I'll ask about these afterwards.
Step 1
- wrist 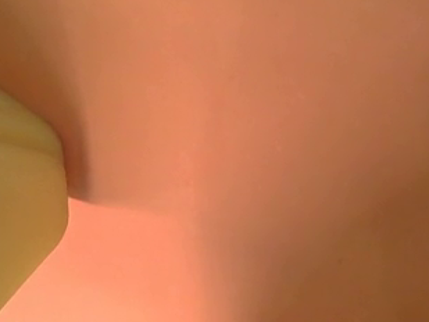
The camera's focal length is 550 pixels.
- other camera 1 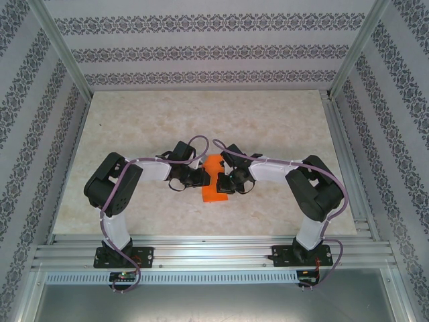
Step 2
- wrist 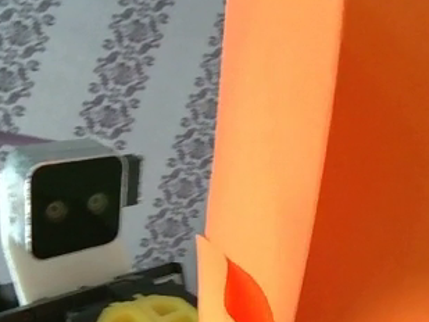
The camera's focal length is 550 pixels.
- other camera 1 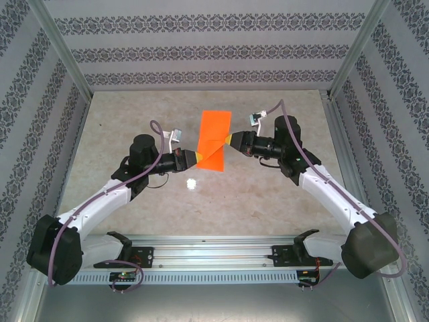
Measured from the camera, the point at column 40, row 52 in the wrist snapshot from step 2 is 690 millimeters away.
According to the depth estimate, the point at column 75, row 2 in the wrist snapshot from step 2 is 698 millimeters from the camera.
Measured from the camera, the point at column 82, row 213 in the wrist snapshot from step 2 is 211 millimeters away.
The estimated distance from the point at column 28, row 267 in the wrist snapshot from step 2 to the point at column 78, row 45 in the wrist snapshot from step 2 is 541 millimeters.
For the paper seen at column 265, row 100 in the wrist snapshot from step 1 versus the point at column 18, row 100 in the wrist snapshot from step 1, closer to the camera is the paper seen at column 265, row 100 in the wrist snapshot from step 1.
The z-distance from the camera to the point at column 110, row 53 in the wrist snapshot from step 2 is 718 millimeters.
